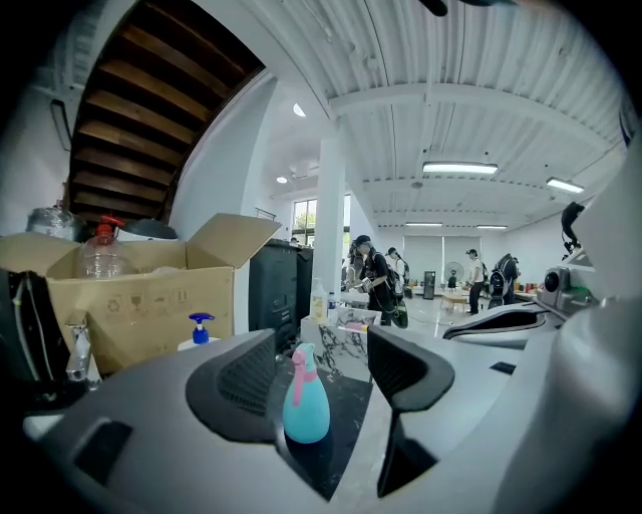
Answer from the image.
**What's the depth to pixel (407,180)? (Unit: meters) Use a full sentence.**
From the lens, pixel (407,180) is about 2.554 meters away.

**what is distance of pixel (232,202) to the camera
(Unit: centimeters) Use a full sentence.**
From the viewpoint of this photo, pixel (232,202) is 74.8 centimeters away.

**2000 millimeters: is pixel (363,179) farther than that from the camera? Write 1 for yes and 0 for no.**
1

